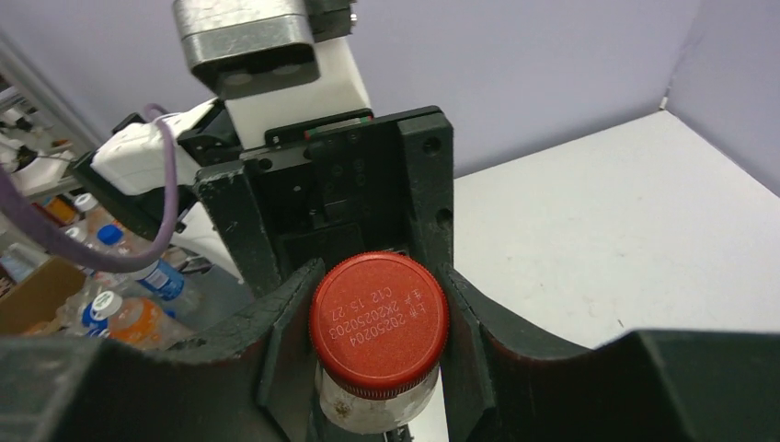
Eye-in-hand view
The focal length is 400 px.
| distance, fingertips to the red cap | 1.6 in. |
